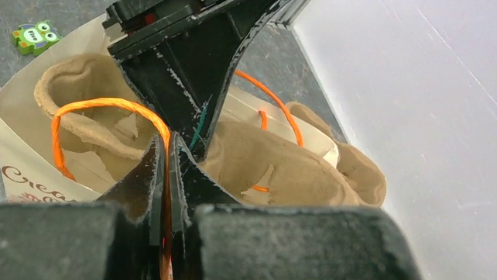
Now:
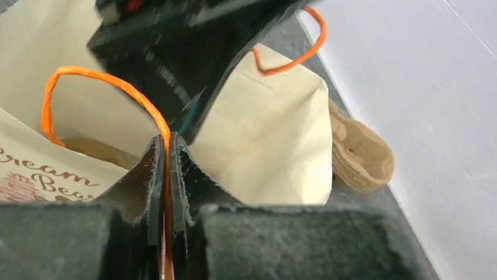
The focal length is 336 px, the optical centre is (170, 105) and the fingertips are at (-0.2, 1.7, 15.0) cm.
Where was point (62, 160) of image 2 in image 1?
[71, 190]
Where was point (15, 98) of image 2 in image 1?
[32, 132]
